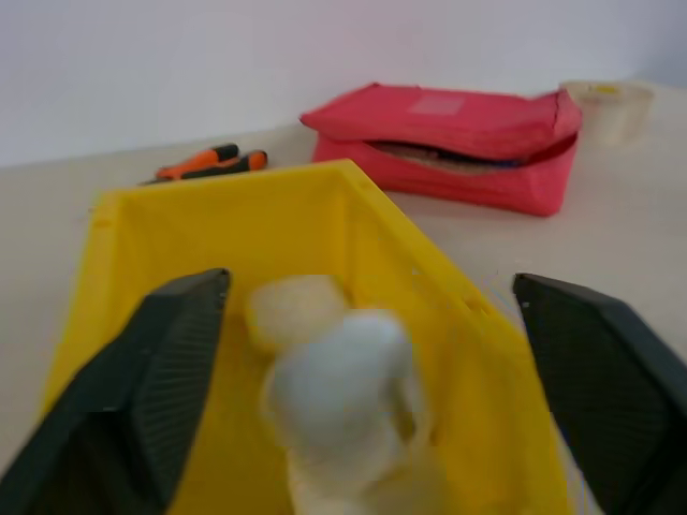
1. Quick one: the spot at (x=400, y=137) nearer the lens than the spot at (x=376, y=401)? Answer yes or no.
No
